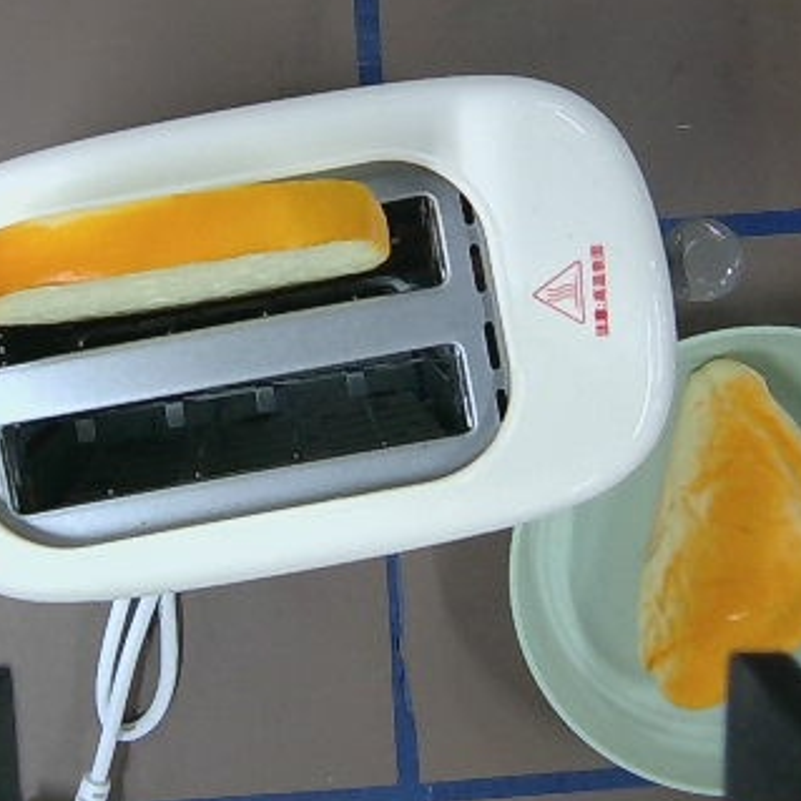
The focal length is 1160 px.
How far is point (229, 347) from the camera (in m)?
0.323
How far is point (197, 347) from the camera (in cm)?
32.3
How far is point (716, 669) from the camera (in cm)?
46.3
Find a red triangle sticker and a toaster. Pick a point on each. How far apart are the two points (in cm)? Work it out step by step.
Red triangle sticker: at (563, 292), depth ≈ 31.8 cm
Toaster: at (453, 392), depth ≈ 33.1 cm
Difference in the image plane ≈ 4.1 cm
Depth difference = 33.1 − 31.8 = 1.3 cm
Total distance = √(difference in the image plane² + depth difference²) = √(4.1² + 1.3²) = 4.3 cm
